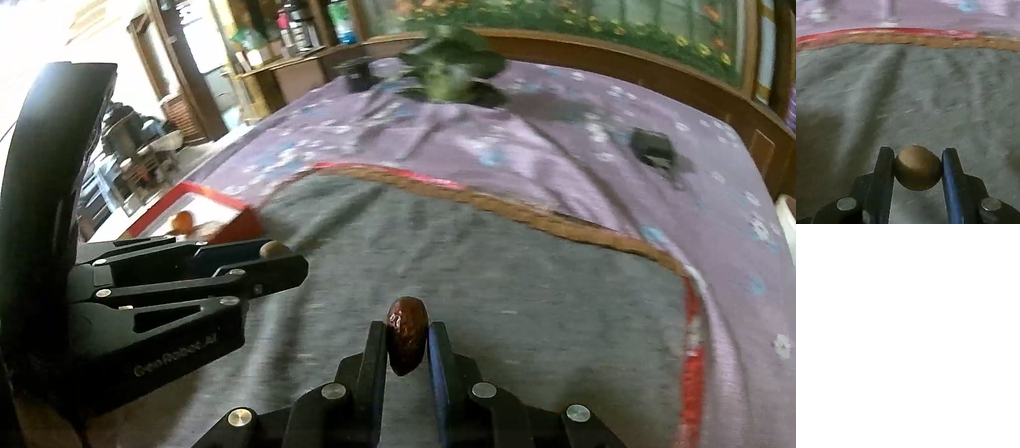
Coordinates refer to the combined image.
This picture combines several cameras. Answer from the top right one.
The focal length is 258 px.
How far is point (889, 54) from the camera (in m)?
0.225
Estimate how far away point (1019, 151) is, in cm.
17.8
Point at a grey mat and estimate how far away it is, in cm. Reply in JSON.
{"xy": [962, 94], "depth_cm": 20.7}
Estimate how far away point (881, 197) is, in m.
0.083
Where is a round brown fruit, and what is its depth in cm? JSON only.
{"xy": [918, 167], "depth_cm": 10.7}
